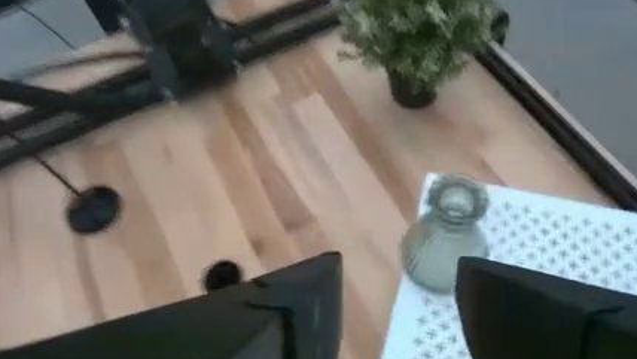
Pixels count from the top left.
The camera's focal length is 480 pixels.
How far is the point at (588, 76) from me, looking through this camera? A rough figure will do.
Approximately 68in.
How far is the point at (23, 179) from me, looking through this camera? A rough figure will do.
Approximately 27in.
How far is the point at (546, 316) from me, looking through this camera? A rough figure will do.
Approximately 3in.
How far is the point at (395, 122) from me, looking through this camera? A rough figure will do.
Approximately 26in.
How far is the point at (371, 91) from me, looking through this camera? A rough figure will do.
Approximately 27in.
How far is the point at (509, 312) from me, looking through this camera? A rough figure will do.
Approximately 3in.
